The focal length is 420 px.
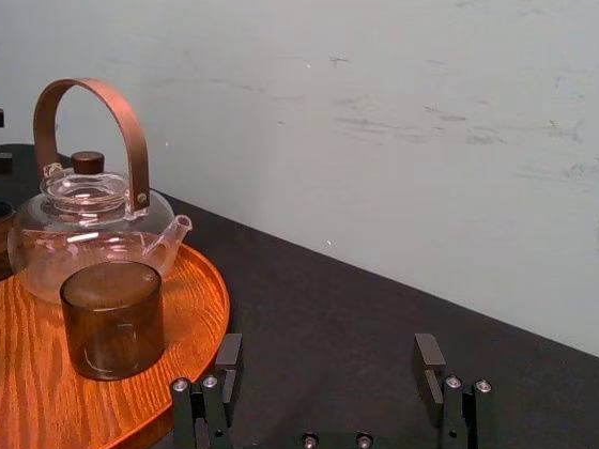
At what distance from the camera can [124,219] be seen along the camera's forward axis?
1.190 ft

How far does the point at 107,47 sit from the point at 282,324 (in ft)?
1.78

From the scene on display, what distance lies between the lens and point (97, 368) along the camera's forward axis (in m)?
0.29

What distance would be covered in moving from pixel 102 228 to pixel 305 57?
277 mm

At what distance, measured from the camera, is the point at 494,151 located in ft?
1.25

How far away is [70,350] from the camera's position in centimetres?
30.4

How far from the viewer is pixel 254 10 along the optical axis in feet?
1.60

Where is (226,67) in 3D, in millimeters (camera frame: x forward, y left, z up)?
(535, 93, 199)

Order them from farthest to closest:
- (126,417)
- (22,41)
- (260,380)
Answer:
(22,41), (260,380), (126,417)

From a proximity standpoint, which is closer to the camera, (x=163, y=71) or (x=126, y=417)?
(x=126, y=417)

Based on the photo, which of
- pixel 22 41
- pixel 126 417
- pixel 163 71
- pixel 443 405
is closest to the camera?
pixel 443 405

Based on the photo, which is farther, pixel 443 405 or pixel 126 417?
pixel 126 417

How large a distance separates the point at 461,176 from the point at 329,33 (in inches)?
7.98

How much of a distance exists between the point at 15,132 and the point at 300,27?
0.77 meters

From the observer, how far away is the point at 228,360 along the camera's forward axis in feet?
0.53

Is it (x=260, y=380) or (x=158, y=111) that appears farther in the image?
(x=158, y=111)

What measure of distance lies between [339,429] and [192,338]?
0.14 metres

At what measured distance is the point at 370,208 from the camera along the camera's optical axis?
1.549 ft

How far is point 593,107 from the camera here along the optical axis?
32.8 centimetres

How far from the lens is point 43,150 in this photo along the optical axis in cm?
40.0

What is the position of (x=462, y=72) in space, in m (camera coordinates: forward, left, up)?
(0.377, -0.149, 0.139)

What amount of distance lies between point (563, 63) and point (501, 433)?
29.0 centimetres

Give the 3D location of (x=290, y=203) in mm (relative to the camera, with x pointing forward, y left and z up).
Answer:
(534, 11, 27)
